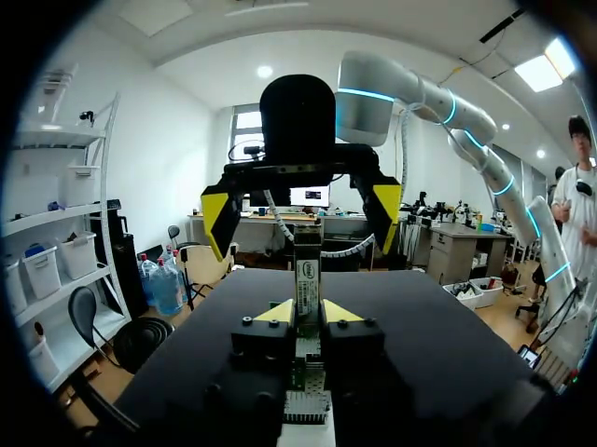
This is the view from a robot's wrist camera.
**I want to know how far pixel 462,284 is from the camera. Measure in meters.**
1.486 meters

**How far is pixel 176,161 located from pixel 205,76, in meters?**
1.198 meters

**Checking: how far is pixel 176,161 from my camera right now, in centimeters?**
208.9 centimeters

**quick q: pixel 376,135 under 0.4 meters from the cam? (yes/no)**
yes

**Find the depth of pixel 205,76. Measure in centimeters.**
167.2 centimeters

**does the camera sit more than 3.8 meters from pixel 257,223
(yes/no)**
no

